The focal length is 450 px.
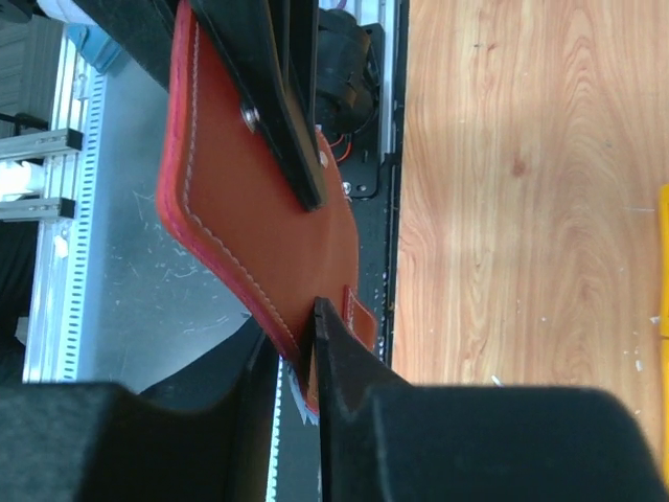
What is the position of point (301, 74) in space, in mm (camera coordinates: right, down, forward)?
(-11, -57, 144)

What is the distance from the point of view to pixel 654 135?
0.395 metres

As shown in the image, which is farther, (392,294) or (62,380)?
(62,380)

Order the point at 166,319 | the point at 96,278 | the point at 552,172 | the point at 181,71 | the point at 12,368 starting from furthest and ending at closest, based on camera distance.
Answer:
the point at 12,368 → the point at 96,278 → the point at 166,319 → the point at 552,172 → the point at 181,71

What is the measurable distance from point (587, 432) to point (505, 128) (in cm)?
45.8

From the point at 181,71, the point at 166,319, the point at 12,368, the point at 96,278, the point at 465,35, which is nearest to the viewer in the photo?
the point at 181,71

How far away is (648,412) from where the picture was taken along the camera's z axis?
14.78 inches

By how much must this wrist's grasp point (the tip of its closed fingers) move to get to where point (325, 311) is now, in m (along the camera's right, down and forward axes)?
(0.009, -0.002, -0.022)

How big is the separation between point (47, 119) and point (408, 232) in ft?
7.028

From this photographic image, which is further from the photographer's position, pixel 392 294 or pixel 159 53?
pixel 392 294

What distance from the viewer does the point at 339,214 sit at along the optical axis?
18.0 cm

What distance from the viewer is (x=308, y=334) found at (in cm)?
12.8

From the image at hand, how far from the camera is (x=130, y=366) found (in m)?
0.610

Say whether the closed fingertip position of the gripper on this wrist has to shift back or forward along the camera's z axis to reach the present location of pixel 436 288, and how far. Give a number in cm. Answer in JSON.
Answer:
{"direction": "forward", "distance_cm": 30.6}

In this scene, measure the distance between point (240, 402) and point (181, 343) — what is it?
0.548 meters

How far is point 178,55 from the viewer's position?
3.42 inches

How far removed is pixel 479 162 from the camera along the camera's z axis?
451 mm

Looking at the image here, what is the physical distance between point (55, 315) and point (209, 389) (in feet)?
2.436

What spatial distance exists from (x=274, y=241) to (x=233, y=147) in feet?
0.083

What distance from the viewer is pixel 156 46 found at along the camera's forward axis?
0.100m

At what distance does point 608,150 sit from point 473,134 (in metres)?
0.120

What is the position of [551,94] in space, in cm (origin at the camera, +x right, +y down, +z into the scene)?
(20.6, -14.8, 43.1)

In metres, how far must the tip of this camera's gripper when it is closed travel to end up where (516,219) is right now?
0.341

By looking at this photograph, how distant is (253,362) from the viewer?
8.9cm

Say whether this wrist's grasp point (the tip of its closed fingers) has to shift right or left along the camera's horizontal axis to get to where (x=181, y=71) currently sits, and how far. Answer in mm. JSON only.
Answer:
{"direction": "left", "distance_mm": 18}

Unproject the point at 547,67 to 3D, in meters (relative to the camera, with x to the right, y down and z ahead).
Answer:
(0.204, -0.176, 0.435)
